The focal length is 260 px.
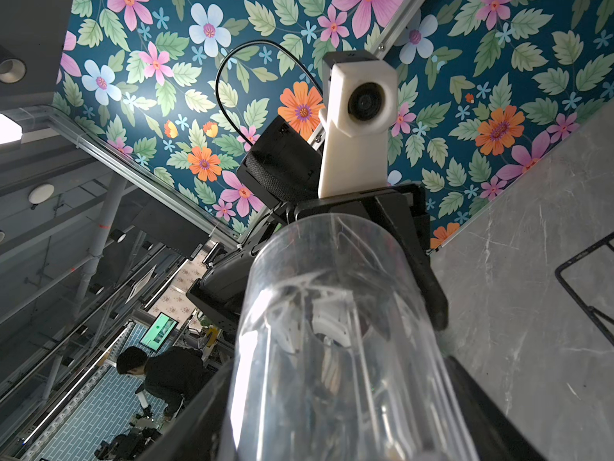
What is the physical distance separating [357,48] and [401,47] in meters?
0.09

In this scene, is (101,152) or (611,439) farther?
(101,152)

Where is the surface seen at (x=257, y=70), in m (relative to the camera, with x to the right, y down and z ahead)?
(-0.105, -0.332, 0.584)

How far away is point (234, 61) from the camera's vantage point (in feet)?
1.92

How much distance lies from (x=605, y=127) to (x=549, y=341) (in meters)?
0.37

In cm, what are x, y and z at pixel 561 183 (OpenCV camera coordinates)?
(45.2, -7.7, 40.9)

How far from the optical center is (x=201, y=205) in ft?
2.58

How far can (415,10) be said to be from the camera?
442 millimetres

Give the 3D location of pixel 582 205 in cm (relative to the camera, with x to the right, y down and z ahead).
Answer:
(43.5, -3.6, 36.2)

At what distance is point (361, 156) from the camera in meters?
0.17

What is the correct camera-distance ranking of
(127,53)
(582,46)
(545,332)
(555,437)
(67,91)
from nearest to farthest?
1. (555,437)
2. (545,332)
3. (582,46)
4. (127,53)
5. (67,91)

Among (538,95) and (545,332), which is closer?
(545,332)

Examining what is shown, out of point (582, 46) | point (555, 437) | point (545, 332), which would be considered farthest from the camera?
point (582, 46)

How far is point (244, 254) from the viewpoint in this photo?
354 mm

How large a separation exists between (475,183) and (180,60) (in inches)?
28.97

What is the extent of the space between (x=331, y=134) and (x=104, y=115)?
2.587 feet

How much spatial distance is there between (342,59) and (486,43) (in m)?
0.54

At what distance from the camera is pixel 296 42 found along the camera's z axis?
1.776 feet

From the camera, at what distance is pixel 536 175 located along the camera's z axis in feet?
1.53

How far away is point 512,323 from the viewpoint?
0.37 meters

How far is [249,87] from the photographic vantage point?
605 millimetres

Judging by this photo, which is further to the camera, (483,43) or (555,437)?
(483,43)

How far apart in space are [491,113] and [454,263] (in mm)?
319
